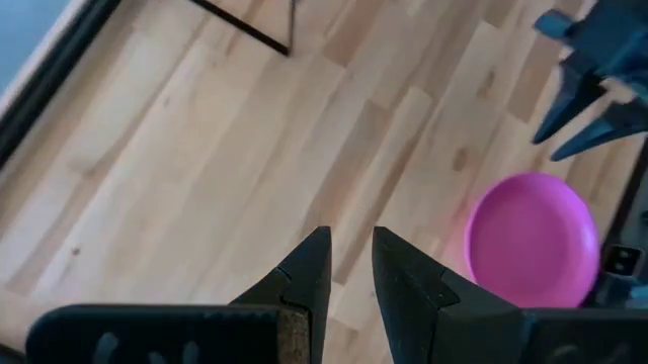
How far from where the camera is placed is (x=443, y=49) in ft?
1.508

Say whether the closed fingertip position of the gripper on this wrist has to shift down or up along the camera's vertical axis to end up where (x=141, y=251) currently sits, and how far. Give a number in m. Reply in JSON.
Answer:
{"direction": "down", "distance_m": 0.059}

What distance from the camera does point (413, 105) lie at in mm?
446

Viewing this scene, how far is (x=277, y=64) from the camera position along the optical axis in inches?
16.56

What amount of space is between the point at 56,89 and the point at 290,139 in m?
0.273

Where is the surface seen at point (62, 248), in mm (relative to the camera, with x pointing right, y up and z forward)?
(-299, -72, 367)

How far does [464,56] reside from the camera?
464 mm

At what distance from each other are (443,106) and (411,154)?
0.275 ft

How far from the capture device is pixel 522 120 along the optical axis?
471 mm

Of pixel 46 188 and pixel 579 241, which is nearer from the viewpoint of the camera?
pixel 46 188

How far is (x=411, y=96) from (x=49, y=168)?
45.1cm

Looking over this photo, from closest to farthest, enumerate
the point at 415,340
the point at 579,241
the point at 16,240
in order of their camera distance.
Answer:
1. the point at 415,340
2. the point at 16,240
3. the point at 579,241

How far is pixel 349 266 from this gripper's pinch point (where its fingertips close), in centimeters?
32.0

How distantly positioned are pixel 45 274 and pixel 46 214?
0.218 ft

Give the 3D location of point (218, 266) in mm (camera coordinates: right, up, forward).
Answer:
(-129, -98, 392)

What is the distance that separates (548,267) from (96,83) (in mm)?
636

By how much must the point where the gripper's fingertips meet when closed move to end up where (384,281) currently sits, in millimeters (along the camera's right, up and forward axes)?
(6, -8, -19)

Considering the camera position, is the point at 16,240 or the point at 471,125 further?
the point at 471,125

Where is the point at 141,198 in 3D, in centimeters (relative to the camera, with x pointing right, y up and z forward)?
(-21.8, -1.6, 38.3)

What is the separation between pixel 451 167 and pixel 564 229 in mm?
190

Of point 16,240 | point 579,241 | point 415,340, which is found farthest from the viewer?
point 579,241

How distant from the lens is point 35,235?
1.192 ft

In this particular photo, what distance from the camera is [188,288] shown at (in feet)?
1.263

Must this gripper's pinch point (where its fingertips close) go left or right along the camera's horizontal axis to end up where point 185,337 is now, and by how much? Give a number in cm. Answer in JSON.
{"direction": "left", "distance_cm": 2.5}

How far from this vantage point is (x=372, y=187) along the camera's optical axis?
42.9 cm

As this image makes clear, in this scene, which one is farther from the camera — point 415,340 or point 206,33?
point 206,33

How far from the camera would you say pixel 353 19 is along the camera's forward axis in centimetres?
44.2
